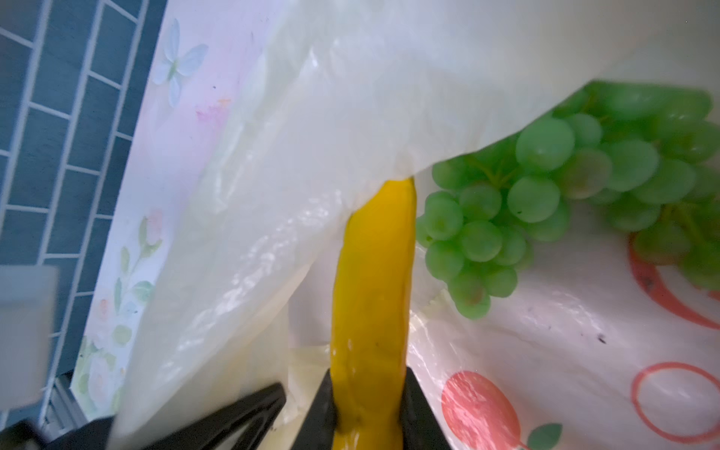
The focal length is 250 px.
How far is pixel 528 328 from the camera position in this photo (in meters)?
0.143

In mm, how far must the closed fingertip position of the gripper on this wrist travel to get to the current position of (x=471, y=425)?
103

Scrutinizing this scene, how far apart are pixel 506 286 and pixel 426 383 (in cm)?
8.0

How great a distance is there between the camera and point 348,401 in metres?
0.072

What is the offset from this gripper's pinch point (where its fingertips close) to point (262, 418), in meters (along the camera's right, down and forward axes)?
(-0.049, 0.034, 0.027)

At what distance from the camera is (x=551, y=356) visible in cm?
13.8

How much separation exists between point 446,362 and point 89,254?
551 millimetres

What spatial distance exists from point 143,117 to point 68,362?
40.3cm

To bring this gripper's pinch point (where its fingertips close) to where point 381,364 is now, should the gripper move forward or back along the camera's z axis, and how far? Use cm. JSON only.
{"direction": "back", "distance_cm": 2.2}

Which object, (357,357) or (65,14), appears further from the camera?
(65,14)

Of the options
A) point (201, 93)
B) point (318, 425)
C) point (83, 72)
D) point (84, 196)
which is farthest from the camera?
point (84, 196)

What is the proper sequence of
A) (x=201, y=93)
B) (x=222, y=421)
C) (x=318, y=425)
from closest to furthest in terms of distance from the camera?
(x=318, y=425)
(x=222, y=421)
(x=201, y=93)

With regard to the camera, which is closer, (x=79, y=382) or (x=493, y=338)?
(x=493, y=338)

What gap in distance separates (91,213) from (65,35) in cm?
22.4

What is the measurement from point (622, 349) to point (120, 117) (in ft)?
1.994

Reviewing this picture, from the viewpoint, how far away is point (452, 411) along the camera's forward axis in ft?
0.511

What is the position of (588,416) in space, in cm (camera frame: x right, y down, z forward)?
(11.7, 8.9, 13.0)

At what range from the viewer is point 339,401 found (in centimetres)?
7.3

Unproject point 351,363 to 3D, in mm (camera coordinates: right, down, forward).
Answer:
(-3, 36, 73)

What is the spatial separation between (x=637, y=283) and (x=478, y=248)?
0.083 m

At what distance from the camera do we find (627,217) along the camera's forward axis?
0.121 metres

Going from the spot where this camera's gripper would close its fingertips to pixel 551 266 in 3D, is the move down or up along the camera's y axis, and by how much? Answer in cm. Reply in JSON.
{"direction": "up", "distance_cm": 3.2}

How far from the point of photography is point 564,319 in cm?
13.6

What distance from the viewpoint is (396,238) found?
0.077m

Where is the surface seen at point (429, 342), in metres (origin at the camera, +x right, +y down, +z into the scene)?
(0.044, 0.068, 0.165)

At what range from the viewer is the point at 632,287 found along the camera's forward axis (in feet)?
0.412

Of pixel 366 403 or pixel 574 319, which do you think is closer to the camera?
pixel 366 403
